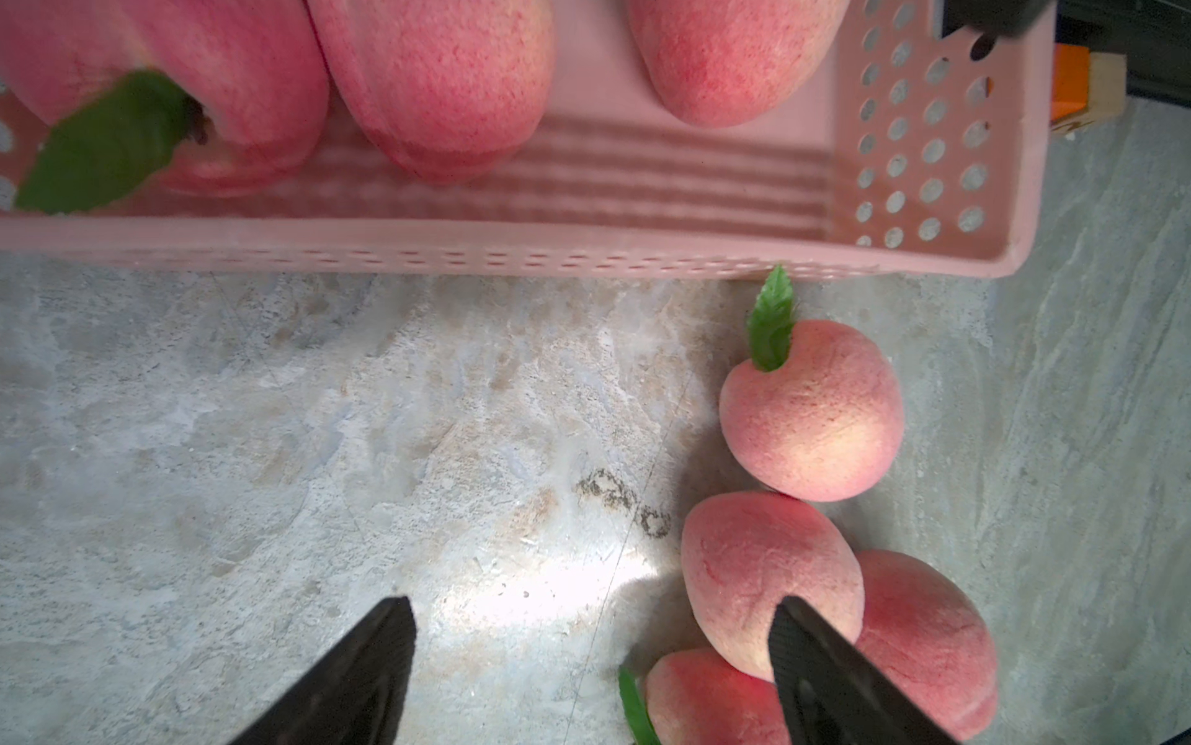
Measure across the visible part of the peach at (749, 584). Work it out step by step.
Physical span ≈ 7.0 cm
Opposite edges: (693, 612), (843, 538)
Apparent span = √((843 - 693)² + (612 - 538)²) = 167 px
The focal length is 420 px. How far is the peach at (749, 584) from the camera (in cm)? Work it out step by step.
Depth = focal length · physical span / apparent span = 420 · 7.0 / 167 = 17.6 cm
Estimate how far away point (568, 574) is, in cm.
20.7
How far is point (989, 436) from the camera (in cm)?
26.8
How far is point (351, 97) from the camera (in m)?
0.127
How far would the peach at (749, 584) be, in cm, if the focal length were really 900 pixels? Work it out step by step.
Depth = focal length · physical span / apparent span = 900 · 7.0 / 167 = 37.7 cm
